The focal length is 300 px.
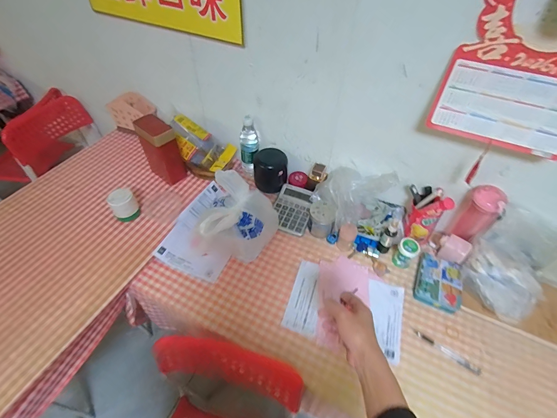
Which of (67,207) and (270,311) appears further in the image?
(67,207)

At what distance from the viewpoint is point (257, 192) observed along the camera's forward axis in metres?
0.918

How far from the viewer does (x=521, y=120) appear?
0.656 m

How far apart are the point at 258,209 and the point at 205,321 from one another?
1.112 feet

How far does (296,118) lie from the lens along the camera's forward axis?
3.208 ft

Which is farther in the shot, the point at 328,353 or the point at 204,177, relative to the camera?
the point at 204,177

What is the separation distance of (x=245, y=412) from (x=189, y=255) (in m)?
0.829

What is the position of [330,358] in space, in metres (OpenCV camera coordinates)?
(0.125, 0.357, 0.730)

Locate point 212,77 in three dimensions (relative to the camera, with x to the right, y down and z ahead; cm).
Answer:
(-22.0, -43.7, 101.5)

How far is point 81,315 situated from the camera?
2.527 feet

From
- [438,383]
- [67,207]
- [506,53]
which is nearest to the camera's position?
[506,53]

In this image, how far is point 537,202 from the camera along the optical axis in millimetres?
802

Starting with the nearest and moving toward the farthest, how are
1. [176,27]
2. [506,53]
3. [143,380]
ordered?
[506,53] < [176,27] < [143,380]

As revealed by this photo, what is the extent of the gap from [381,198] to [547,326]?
0.537 meters

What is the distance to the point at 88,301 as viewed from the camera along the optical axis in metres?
0.800

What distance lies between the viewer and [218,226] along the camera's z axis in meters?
0.763

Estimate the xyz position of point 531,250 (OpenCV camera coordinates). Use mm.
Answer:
(705, 115, 848)

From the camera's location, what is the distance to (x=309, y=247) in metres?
0.941

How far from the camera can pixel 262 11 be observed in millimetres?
789

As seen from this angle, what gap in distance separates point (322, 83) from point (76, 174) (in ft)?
3.165

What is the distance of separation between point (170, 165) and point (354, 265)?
69.6cm

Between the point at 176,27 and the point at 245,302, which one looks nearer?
the point at 245,302

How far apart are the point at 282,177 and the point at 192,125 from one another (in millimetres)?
390
